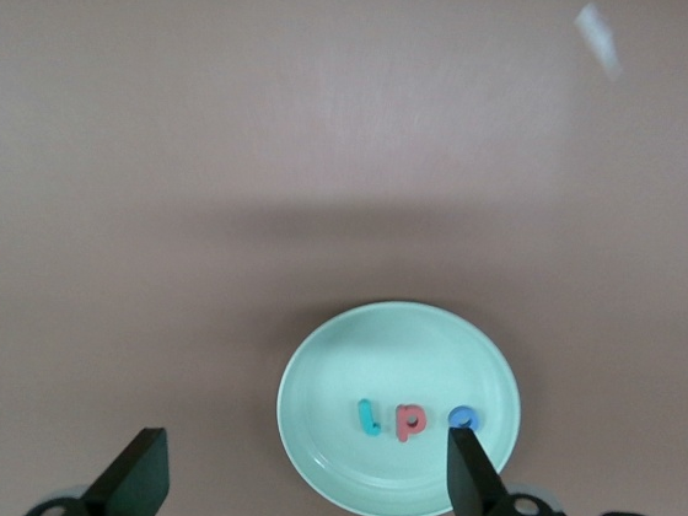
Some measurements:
camera depth of the green plate seen at <347, 363>: 40.4 cm
camera depth of the pinkish-red letter seen at <407, 420>: 41.0 cm
camera depth of the surface at <280, 240>: 39.2 cm
camera depth of the surface at <164, 510>: 45.4 cm
camera depth of the surface at <12, 360>: 43.1 cm
camera depth of the surface at <84, 84>: 37.5 cm
